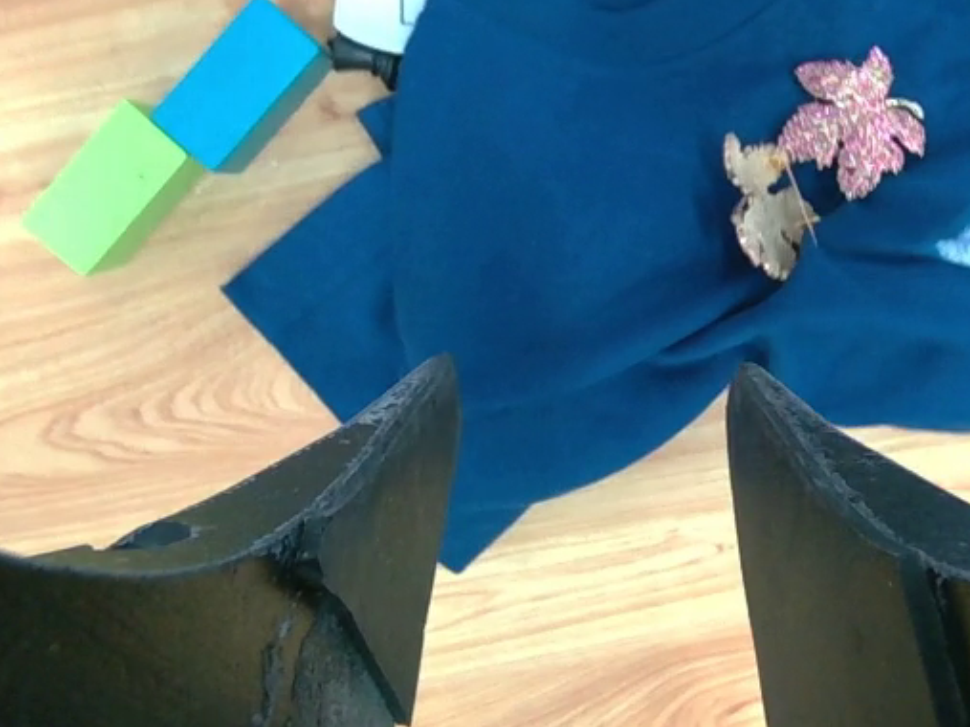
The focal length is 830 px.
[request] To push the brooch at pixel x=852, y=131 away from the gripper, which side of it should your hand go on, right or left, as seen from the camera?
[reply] left
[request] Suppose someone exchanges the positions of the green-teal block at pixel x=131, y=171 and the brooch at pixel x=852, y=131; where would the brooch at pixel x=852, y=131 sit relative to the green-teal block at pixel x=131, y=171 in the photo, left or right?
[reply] left
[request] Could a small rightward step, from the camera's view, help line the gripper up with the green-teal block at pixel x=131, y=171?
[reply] no
